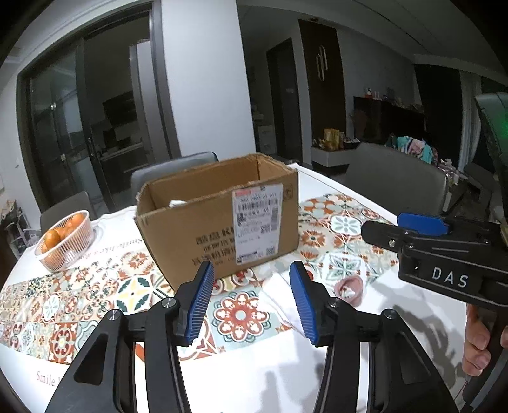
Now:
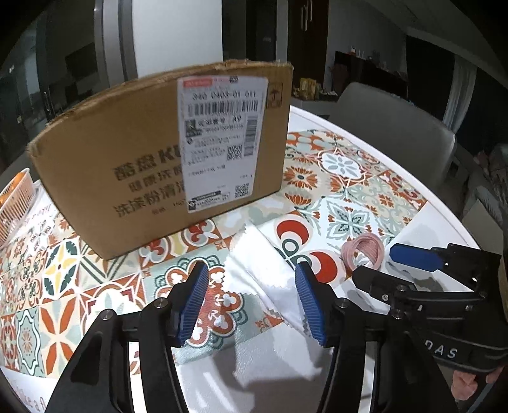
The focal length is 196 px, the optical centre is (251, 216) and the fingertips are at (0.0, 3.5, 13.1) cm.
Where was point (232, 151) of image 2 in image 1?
[264, 228]
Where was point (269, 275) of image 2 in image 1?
[285, 302]
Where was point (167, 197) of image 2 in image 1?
[224, 255]
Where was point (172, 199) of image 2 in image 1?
[227, 256]
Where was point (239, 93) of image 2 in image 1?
[266, 195]
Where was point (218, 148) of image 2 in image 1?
[255, 227]
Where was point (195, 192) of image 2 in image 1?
[241, 252]
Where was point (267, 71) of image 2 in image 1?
[282, 179]
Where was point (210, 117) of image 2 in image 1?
[250, 210]
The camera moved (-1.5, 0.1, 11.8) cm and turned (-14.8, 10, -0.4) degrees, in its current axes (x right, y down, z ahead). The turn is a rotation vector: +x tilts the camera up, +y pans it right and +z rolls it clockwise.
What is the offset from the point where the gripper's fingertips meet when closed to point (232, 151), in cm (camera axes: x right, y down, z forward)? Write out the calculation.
In image 1: (264, 228)
Lens distortion: too large to triangulate
Depth: about 16.6 cm
Right of the camera: about -1.7 cm
Down from the camera: about -5.7 cm
From the fingertips = (right, down, depth) - fingertips = (-1.7, -5.7, 16.6) - (0.0, 3.5, 13.1) = (-1.7, -9.2, 3.5) cm
Between the fingers? no
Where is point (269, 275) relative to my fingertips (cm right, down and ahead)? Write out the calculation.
In image 1: (285, 302)
Lens distortion: too large to triangulate
Depth: about 16.1 cm
Right of the camera: about 1.5 cm
Down from the camera: about 5.1 cm
From the fingertips = (right, down, depth) - fingertips = (1.5, 5.1, 16.1) - (0.0, 3.5, 13.1) = (1.5, 1.6, 3.0) cm
Between the fingers? no
